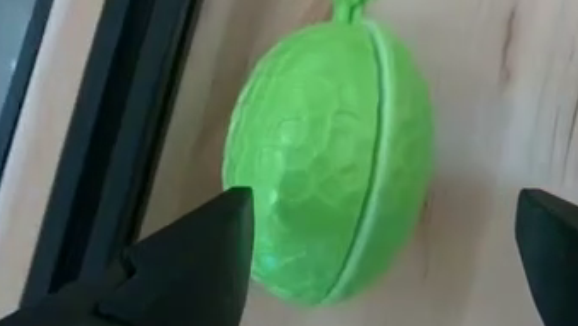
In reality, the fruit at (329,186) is 0.05m wide.
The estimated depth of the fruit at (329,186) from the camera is 0.12m.
